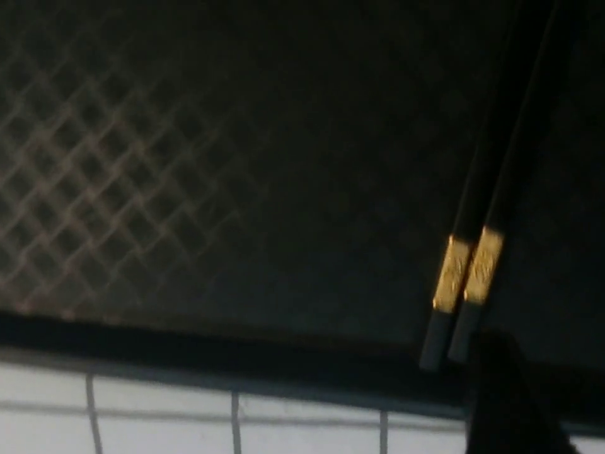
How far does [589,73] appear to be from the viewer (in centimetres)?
14.9

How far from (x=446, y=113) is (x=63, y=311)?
135mm

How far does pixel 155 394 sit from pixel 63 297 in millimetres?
43

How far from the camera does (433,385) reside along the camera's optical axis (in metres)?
0.175

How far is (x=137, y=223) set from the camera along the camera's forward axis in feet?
0.584

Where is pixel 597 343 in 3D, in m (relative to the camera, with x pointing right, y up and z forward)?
(0.087, -0.034, 0.165)

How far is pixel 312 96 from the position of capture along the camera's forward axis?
0.161m

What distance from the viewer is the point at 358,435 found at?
0.185 meters

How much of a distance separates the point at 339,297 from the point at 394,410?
1.59 inches

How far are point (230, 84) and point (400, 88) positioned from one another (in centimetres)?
4.8

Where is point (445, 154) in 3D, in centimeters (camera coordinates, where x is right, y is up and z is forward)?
(4.0, 2.0, 15.9)

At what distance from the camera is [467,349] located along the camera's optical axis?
0.172m

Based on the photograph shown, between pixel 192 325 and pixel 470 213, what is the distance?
0.092 meters

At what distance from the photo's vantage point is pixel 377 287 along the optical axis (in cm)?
17.0

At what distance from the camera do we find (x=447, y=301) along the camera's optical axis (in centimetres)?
16.9

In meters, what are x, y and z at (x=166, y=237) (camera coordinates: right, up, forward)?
(-0.042, -0.003, 0.178)

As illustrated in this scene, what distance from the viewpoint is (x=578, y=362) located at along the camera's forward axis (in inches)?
6.55

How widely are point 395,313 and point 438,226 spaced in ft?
0.097
